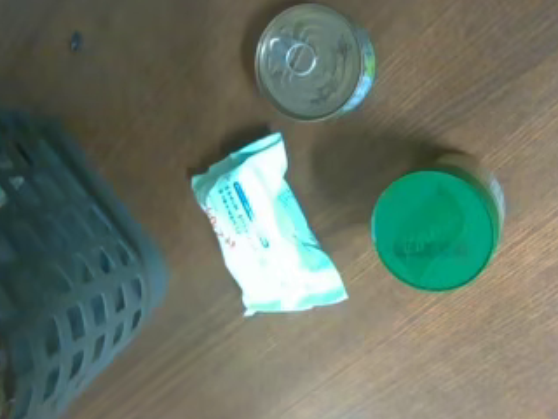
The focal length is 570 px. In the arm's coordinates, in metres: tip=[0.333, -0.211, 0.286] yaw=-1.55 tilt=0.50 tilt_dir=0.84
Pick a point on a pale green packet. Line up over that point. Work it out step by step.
Pale green packet: at (276, 259)
Where the gripper would land: (459, 177)
Gap right in the image ≈ -0.123 m
Gap up in the image ≈ -0.069 m
Image right, in the arm's axes = (cos(yaw), sin(yaw)) = (cos(-1.55), sin(-1.55)) = (0.021, -1.000)
Image up, in the arm's axes = (-sin(yaw), cos(yaw)) = (1.000, 0.021)
Move = gap right × image right + gap up × image up = -0.123 × (0.021, -1.000) + (-0.069) × (1.000, 0.021) = (-0.072, 0.122) m
Goal = tip + move = (0.333, -0.211) + (-0.072, 0.122) = (0.261, -0.089) m
Length of the move = √((-0.072)² + 0.122²) = 0.142 m
Lined up to begin with (within 0.02 m)? 0.142 ≥ 0.02, so no
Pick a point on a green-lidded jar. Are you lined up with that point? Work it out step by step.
Green-lidded jar: at (438, 215)
Where the gripper would land: (459, 177)
Gap right in the image ≈ -0.010 m
Gap up in the image ≈ -0.021 m
Image right, in the arm's axes = (cos(yaw), sin(yaw)) = (cos(-1.55), sin(-1.55)) = (0.021, -1.000)
Image up, in the arm's axes = (-sin(yaw), cos(yaw)) = (1.000, 0.021)
Move = gap right × image right + gap up × image up = -0.010 × (0.021, -1.000) + (-0.021) × (1.000, 0.021) = (-0.021, 0.010) m
Goal = tip + move = (0.333, -0.211) + (-0.021, 0.010) = (0.312, -0.201) m
Length of the move = √((-0.021)² + 0.010²) = 0.023 m
Lined up (within 0.02 m)? 0.023 ≥ 0.02, so no
